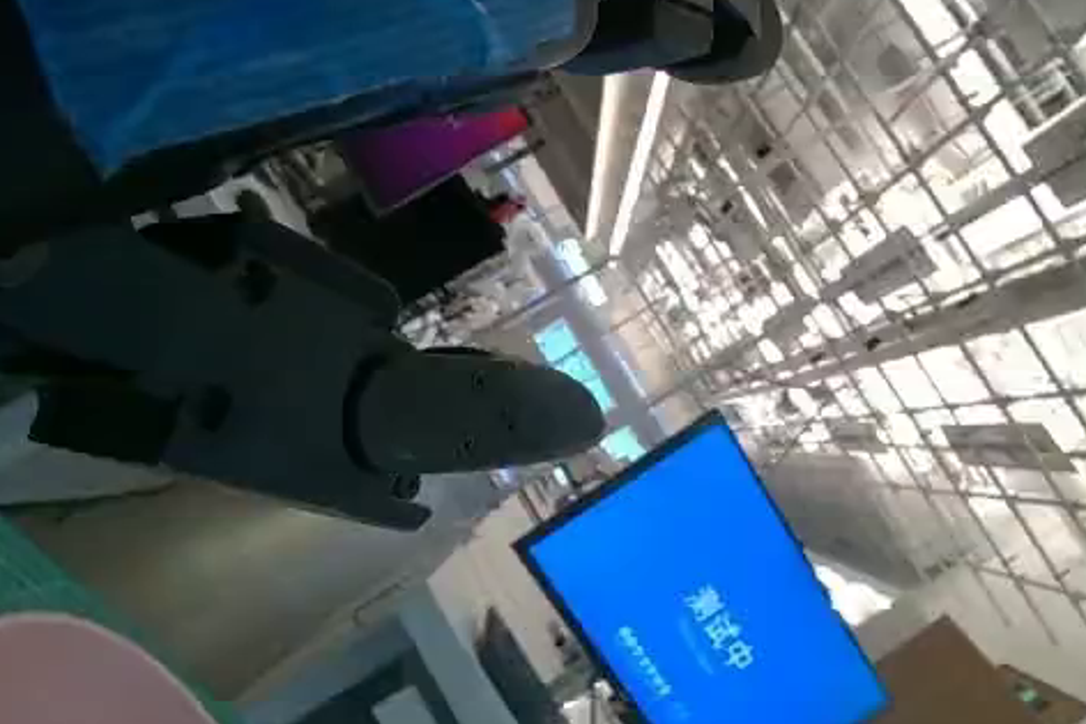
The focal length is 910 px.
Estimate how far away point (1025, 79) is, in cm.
348.4
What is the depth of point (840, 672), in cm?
118.2
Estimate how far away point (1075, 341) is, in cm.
409.3
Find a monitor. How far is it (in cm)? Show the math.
Pixel: (679, 573)
Edges: (618, 687), (806, 554)
Size in pixels = √((806 − 618)² + (687 − 554)²) = 230 px
Actual size ≈ 29.4 cm
Depth = focal length × actual size ÷ size in pixels = 910 × 29.4 ÷ 230 = 116.3 cm
